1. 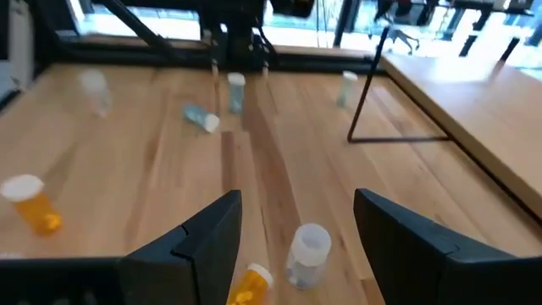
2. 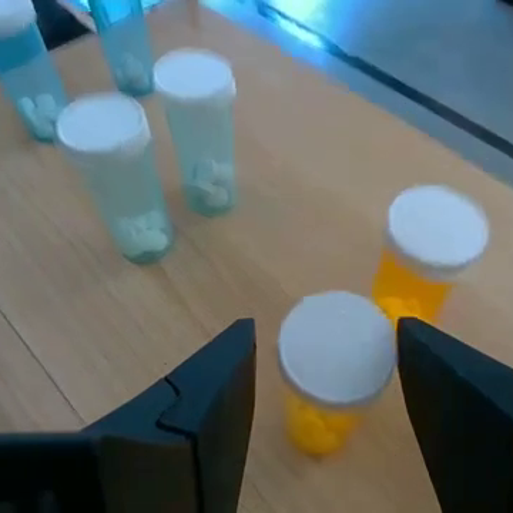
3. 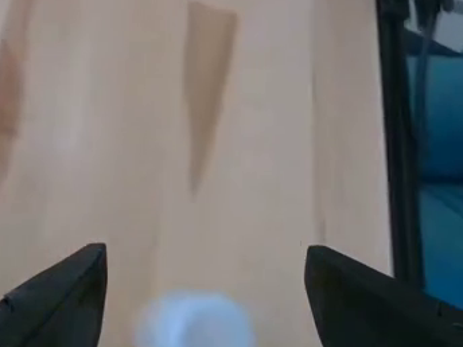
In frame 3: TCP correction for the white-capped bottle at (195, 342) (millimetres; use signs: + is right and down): -1, 84
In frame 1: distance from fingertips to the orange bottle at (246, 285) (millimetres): 168
